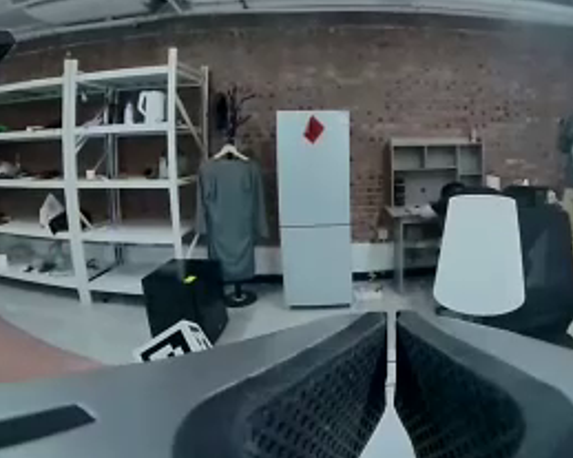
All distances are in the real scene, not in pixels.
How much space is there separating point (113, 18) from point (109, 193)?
5.567ft

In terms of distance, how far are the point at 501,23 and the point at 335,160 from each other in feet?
7.199

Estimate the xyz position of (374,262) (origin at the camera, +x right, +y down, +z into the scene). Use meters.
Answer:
(0.804, 0.326, 3.083)

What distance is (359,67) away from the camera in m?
2.718

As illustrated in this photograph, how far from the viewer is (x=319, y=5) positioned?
2.432m

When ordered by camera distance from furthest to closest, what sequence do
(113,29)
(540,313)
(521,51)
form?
(113,29)
(521,51)
(540,313)

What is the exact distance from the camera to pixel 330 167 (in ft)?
7.831

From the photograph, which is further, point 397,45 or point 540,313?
point 397,45

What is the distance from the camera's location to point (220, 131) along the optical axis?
272.9 centimetres

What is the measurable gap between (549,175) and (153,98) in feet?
12.046

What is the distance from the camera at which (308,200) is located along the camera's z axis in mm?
2478

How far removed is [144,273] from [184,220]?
1.989ft

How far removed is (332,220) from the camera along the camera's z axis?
2.488 metres

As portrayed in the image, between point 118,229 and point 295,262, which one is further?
point 118,229

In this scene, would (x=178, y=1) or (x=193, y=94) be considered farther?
(x=193, y=94)

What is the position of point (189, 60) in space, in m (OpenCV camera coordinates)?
(-0.994, -1.533, 2.990)

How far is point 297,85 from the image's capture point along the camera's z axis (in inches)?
112.77

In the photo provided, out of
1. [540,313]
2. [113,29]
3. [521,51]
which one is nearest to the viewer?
[540,313]

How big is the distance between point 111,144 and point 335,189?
88.51 inches

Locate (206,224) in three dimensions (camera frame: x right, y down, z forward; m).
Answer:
(-0.617, -0.026, 2.702)

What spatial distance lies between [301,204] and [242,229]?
1.693ft

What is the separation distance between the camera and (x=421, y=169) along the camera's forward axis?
272.9 cm

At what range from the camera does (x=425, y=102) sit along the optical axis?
267.5 centimetres
